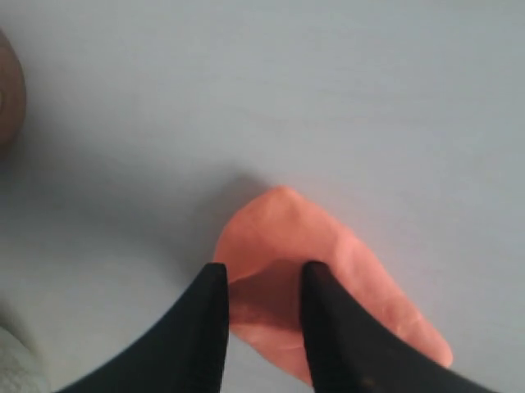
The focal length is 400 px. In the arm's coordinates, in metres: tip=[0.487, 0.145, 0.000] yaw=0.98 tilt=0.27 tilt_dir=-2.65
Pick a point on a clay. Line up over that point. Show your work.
Clay: pixel (281, 232)
Where the gripper would land: (266, 294)
Error right in the image ≈ 0.003 m
Error up in the image ≈ 0.019 m
Image right, in the arm's axes = (cos(yaw), sin(yaw)) = (cos(0.98), sin(0.98)) = (0.557, 0.830)
Image up, in the arm's axes = (-sin(yaw), cos(yaw)) = (-0.830, 0.557)
Move = error right × image right + error up × image up = 0.003 × (0.557, 0.830) + 0.019 × (-0.830, 0.557) = (-0.014, 0.013) m
New position = tip + move = (0.487, 0.145) + (-0.014, 0.013) = (0.473, 0.158) m
Length of the move = √((-0.014)² + 0.013²) = 0.019 m
Already lined up (within 0.02 m)? 0.019 < 0.02, so yes
